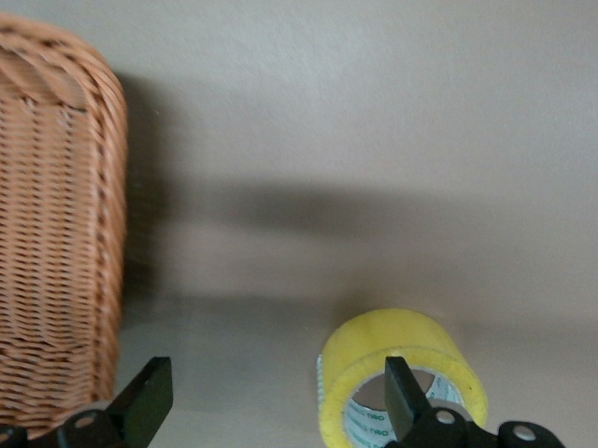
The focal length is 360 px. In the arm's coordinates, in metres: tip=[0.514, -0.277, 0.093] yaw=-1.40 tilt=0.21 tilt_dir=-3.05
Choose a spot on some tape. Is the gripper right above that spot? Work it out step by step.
Tape: at (356, 350)
Spot straight below the gripper: (289, 276)
Gap right in the picture ≈ 0.043 m
Gap up in the picture ≈ -0.030 m
Picture right, in the arm's axes = (cos(yaw), sin(yaw)) = (cos(-1.40), sin(-1.40)) = (0.170, -0.985)
Picture up, in the arm's axes = (-sin(yaw), cos(yaw)) = (0.985, 0.170)
Move = gap right × picture right + gap up × picture up = 0.043 × (0.170, -0.985) + (-0.030) × (0.985, 0.170) = (-0.022, -0.047) m
New position = tip + move = (0.514, -0.277) + (-0.022, -0.047) = (0.492, -0.324) m
Length of the move = √((-0.022)² + (-0.047)²) = 0.052 m
Lined up (within 0.02 m)? 0.052 ≥ 0.02, so no
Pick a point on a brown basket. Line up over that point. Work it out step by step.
Brown basket: at (63, 116)
Spot straight below the gripper: (289, 276)
Gap right in the picture ≈ -0.137 m
Gap up in the picture ≈ 0.111 m
Picture right, in the arm's axes = (cos(yaw), sin(yaw)) = (cos(-1.40), sin(-1.40)) = (0.170, -0.985)
Picture up, in the arm's axes = (-sin(yaw), cos(yaw)) = (0.985, 0.170)
Move = gap right × picture right + gap up × picture up = -0.137 × (0.170, -0.985) + 0.111 × (0.985, 0.170) = (0.086, 0.154) m
New position = tip + move = (0.514, -0.277) + (0.086, 0.154) = (0.600, -0.123) m
Length of the move = √(0.086² + 0.154²) = 0.176 m
Lined up to begin with (within 0.02 m)? 0.176 ≥ 0.02, so no
